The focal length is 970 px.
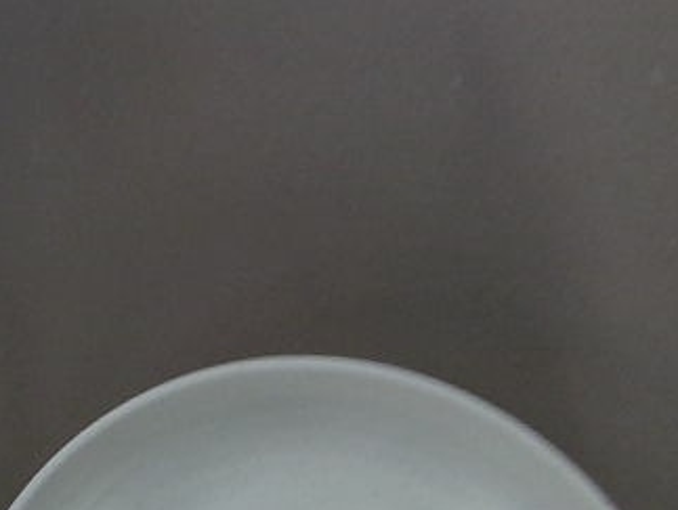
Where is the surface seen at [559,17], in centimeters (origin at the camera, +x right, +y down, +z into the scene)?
(6.6, -7.2, 31.3)

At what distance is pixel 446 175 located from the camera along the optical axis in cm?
30.9

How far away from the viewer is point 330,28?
0.318 metres

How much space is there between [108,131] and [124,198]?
0.023 metres

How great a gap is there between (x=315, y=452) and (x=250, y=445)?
0.065 feet

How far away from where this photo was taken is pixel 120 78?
321 millimetres

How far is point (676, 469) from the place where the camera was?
0.963 ft

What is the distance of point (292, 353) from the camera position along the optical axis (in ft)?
1.002

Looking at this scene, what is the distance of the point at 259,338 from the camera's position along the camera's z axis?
1.006 ft

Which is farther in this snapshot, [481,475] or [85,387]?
[85,387]

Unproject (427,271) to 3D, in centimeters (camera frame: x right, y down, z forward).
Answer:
(2.7, 0.5, 30.6)

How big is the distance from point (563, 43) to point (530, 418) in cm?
11.5

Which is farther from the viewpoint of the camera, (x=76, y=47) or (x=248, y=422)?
(x=76, y=47)

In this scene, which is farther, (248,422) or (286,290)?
(286,290)

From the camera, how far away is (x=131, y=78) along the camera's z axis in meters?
0.321

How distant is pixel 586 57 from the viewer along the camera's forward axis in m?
0.311

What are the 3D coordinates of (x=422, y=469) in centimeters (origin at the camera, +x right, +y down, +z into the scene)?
(2.5, 6.4, 29.0)

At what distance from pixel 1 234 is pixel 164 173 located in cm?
6.0

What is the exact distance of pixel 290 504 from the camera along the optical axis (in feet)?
0.956

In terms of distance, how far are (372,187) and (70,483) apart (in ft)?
0.428

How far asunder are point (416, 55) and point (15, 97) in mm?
133
